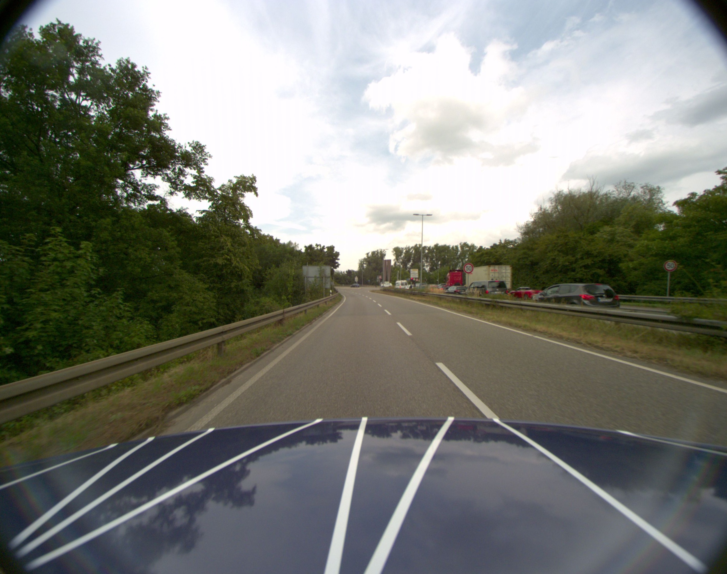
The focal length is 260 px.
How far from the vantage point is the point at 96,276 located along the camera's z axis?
27.1ft

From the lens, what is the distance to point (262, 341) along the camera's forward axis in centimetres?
717

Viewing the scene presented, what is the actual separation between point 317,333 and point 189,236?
1554 centimetres

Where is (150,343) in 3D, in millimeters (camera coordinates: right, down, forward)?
(-9248, 2295, 11021)

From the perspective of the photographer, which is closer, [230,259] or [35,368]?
[35,368]

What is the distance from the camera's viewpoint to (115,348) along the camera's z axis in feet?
24.6

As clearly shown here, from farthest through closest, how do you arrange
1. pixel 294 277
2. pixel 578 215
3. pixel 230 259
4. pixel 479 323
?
pixel 578 215, pixel 294 277, pixel 230 259, pixel 479 323

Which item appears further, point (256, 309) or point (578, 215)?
point (578, 215)

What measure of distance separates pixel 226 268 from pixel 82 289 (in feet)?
37.3

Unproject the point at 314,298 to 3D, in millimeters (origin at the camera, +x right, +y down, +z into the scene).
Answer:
(-4770, 807, 24155)

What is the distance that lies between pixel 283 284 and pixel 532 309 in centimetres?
1865

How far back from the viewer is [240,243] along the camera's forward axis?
2106 cm

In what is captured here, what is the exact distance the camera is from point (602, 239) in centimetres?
3208

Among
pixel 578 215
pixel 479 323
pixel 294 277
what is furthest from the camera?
pixel 578 215

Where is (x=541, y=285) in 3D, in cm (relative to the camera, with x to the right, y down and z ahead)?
(2398, -61, 3462)

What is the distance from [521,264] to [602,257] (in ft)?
32.0

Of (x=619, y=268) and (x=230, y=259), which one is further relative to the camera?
(x=619, y=268)

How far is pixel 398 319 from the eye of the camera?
12363 millimetres

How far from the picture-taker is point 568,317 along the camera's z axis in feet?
27.2

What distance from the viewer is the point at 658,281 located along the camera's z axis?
2179 cm

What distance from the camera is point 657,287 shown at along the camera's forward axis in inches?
837

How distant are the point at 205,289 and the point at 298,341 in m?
12.4

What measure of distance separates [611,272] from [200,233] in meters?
42.0
